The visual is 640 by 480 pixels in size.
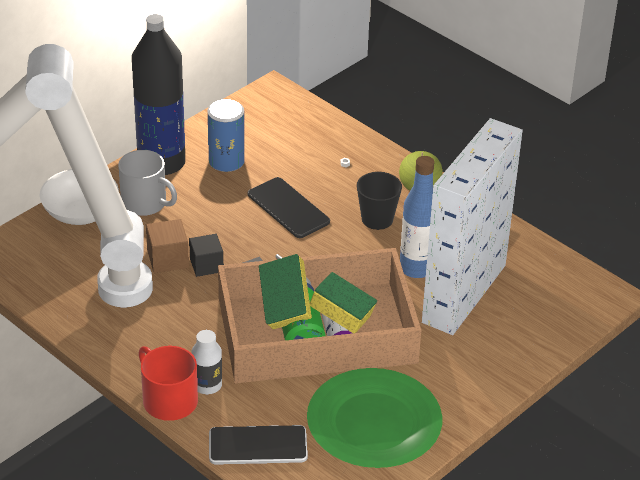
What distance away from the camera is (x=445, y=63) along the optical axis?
4.60m

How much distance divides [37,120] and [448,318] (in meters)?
0.84

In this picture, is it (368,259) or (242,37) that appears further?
(242,37)

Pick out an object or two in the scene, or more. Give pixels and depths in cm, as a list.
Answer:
- mug (144, 182): 300.9 cm
- cube (167, 246): 291.1 cm

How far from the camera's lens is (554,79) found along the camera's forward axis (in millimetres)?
4468

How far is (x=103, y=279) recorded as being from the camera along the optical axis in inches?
113.34

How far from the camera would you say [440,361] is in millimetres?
2802

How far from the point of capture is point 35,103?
8.514ft

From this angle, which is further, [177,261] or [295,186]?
[295,186]

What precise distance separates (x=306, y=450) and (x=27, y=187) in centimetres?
84.8

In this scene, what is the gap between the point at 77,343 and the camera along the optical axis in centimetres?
281.4

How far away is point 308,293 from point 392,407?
0.24m

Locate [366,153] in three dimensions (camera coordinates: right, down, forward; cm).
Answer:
(8.6, -16.0, 320.6)

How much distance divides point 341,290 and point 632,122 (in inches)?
72.88

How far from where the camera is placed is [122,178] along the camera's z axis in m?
3.02

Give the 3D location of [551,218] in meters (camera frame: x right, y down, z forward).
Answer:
(0.554, -0.051, 4.134)

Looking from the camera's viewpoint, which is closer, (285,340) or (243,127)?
(285,340)

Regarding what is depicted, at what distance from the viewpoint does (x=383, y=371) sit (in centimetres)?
276.1
